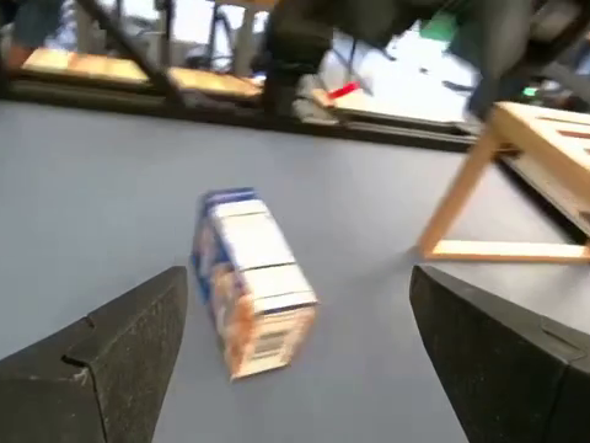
So how far away from us is point <529, 352> in this picture, in inches? Tell me briefly. The depth is 2.6 in.
Camera-to-point <523, 206> range, in inches? Tell me briefly. Maybe 22.4 in.
Determine the distance from point <459, 379> to point <529, 352>. Answer in inches. Tell me briefly. Just about 0.9 in.
Give me the depth of point <354, 156>. Answer in inches. Tell me briefly. 22.4 in or so.
Depth-wise, which is further back, point <357, 132> or point <4, 121>? Tell me briefly. Point <357, 132>.
distance from point <523, 206> to point <354, 156>, in inches? Tell me briefly. My estimate is 9.5 in.
Looking at this photo, what's the depth of point <207, 182>, in inches? Tell me briefly. The depth is 17.1 in.
Could you estimate how far point <459, 379> is from the camera, in inches? Tell me briefly. The depth is 3.4 in.
